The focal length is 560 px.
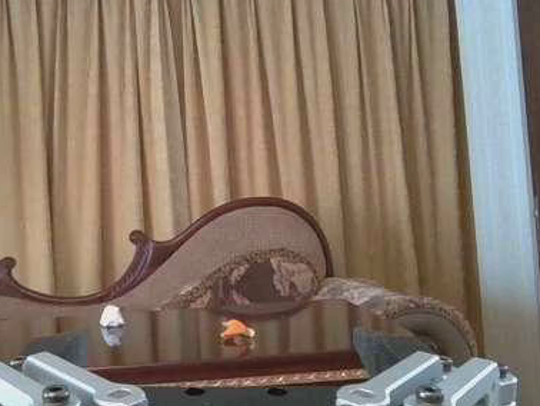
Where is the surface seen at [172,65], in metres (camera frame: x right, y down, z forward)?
(-0.515, -0.724, 2.899)

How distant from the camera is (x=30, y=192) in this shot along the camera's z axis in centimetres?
272.4

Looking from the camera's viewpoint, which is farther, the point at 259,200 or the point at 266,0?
the point at 266,0

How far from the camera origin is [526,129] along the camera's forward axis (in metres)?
2.217

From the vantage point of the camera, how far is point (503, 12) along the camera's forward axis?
2.355 m

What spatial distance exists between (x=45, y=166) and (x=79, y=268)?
1.802ft

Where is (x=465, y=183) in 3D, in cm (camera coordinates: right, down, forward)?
(102.2, -10.1, 312.3)

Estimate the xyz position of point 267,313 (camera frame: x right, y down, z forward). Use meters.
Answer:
(-0.006, 0.206, 1.046)

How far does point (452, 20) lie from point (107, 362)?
2.933 meters

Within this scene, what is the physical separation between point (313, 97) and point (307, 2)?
1.714 ft

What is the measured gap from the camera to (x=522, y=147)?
2.288 metres

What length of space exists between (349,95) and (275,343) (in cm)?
237.1

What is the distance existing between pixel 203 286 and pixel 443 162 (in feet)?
5.409

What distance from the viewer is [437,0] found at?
124.81 inches

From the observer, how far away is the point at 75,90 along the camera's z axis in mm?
2815

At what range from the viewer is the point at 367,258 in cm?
304.8

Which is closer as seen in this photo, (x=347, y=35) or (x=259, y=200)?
(x=259, y=200)

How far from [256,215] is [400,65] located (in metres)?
1.329

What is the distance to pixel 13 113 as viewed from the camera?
2752 millimetres

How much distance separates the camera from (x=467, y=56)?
2650 mm

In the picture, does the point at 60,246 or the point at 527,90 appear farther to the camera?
the point at 60,246
